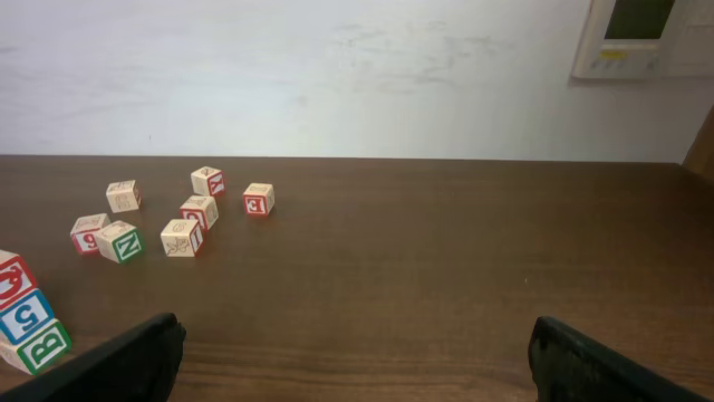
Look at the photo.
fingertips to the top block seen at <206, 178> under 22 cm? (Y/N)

N

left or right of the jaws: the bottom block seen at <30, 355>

left

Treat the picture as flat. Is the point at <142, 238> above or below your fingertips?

above

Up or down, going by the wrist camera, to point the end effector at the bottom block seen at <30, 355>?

down

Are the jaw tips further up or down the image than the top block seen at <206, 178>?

down

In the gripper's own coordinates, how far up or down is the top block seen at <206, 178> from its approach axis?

down: 10.5 cm

